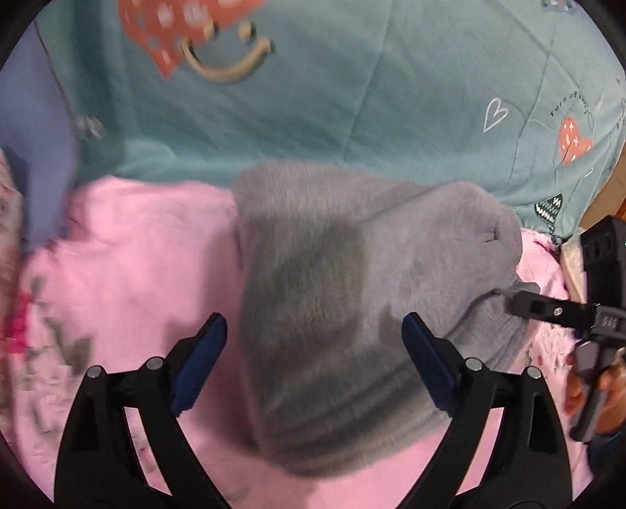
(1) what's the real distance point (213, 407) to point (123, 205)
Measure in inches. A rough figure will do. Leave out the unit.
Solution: 6
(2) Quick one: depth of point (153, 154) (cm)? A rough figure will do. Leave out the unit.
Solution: 20
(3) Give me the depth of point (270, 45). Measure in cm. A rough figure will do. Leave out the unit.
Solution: 13
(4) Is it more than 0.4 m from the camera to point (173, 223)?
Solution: no
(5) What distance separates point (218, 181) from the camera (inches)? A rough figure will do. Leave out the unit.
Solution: 8
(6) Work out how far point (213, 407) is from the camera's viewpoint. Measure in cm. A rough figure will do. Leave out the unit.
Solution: 11
